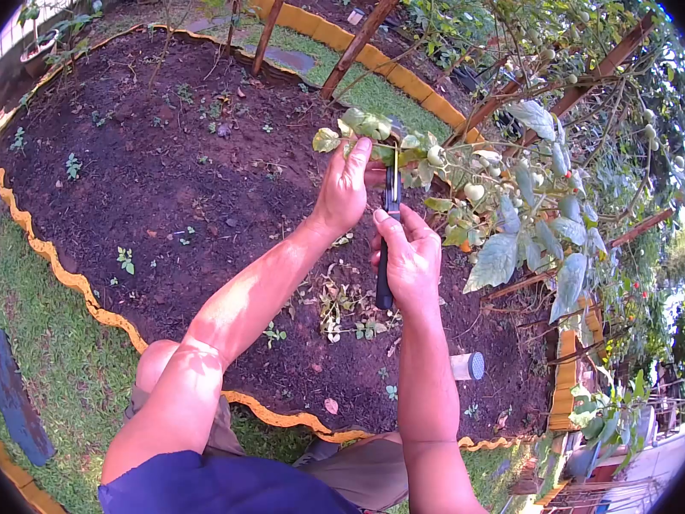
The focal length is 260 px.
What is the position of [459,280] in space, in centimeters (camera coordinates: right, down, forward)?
(48.5, 9.8, 100.9)

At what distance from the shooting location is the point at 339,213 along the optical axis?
29.5 cm

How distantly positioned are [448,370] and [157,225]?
0.693 m

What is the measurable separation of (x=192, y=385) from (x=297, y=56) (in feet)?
4.991

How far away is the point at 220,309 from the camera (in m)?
0.300

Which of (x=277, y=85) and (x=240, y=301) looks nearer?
(x=240, y=301)

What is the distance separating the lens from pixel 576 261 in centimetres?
10.7

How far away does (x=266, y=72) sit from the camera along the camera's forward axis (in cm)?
81.0

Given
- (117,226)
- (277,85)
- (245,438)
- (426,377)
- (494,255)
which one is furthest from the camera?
(277,85)

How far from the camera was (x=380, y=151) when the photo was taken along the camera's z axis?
0.297 meters

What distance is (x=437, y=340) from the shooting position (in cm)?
28.3

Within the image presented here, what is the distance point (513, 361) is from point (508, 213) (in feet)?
4.367

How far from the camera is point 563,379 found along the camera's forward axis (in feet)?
5.096

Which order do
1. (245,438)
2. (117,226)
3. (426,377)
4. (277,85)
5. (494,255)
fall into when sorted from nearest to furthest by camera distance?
(494,255), (426,377), (117,226), (245,438), (277,85)

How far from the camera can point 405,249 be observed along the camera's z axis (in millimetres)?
273

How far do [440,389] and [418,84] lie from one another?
5.620ft

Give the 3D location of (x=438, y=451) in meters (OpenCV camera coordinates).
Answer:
(0.129, 0.261, 0.263)

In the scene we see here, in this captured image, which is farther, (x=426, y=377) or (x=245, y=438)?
(x=245, y=438)

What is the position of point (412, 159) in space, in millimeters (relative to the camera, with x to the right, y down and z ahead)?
(82, -114, 286)

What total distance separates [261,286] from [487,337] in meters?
1.167

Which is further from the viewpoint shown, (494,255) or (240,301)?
(240,301)

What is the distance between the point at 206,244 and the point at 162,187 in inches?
8.72

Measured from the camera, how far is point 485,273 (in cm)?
13.7
